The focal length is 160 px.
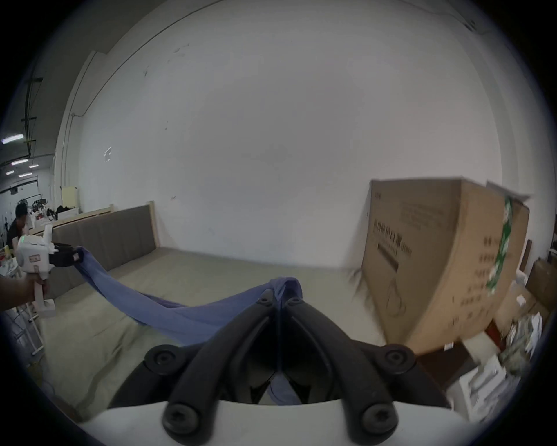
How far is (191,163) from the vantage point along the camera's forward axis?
940 millimetres

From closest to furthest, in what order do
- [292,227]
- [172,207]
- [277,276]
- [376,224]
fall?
[376,224]
[277,276]
[292,227]
[172,207]

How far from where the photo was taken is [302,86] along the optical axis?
69.4 centimetres

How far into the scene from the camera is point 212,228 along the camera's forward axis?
100.3cm

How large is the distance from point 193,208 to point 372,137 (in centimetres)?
115.7

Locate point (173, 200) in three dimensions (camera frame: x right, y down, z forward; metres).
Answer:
(-0.756, -0.163, 1.035)

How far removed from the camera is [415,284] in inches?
12.24

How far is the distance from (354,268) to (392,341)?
0.535m

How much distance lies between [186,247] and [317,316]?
1242 mm

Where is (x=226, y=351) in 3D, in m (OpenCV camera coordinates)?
(-0.020, 0.050, 0.049)

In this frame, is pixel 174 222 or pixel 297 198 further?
pixel 174 222

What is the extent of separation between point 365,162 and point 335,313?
714 mm

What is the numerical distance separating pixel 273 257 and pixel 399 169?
86.5 cm

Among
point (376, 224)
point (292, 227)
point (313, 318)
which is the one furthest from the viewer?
point (292, 227)

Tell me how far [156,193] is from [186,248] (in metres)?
0.517

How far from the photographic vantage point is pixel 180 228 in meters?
1.071

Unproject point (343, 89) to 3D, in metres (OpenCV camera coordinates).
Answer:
(0.349, -0.721, 0.651)

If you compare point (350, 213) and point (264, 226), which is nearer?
point (350, 213)

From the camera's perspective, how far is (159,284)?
25.23 inches

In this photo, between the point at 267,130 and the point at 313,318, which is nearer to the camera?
the point at 313,318

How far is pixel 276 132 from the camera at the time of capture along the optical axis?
792 millimetres

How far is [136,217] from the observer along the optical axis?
922mm

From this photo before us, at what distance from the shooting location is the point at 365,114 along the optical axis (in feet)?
2.172
